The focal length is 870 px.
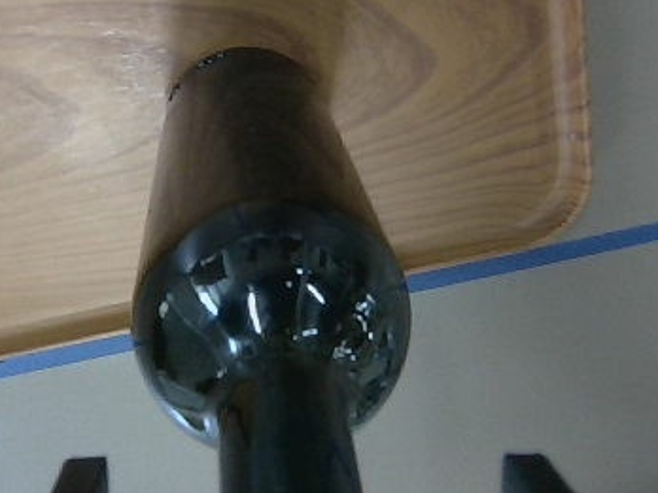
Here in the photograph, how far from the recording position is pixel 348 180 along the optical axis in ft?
0.795

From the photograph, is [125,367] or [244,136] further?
[125,367]

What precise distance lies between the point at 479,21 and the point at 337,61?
58 mm

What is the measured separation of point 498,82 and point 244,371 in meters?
0.217

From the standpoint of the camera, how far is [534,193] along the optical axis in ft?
1.286

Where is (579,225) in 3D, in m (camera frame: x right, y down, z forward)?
(0.112, -0.010, 0.408)

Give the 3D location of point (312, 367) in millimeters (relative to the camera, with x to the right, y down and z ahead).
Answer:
(-4, 25, 187)

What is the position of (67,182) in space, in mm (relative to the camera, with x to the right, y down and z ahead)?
(-111, -27, 360)

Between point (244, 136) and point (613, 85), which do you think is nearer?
point (244, 136)

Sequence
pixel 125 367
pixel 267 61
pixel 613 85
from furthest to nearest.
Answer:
pixel 125 367 → pixel 613 85 → pixel 267 61

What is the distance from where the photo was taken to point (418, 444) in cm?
46.2

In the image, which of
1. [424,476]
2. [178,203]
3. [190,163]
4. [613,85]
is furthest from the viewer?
[424,476]

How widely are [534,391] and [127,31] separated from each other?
267mm

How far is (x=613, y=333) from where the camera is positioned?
442 millimetres

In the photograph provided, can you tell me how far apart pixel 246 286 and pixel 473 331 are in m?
0.252

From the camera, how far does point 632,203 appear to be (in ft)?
1.330

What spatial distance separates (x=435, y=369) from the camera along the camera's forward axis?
1.439 feet

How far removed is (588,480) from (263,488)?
1.219 feet

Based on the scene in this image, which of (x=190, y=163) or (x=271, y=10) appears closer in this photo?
(x=190, y=163)

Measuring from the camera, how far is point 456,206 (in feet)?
1.282

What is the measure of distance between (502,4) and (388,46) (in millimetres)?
47

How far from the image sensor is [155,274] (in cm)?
20.9

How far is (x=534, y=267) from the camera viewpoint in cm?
41.6
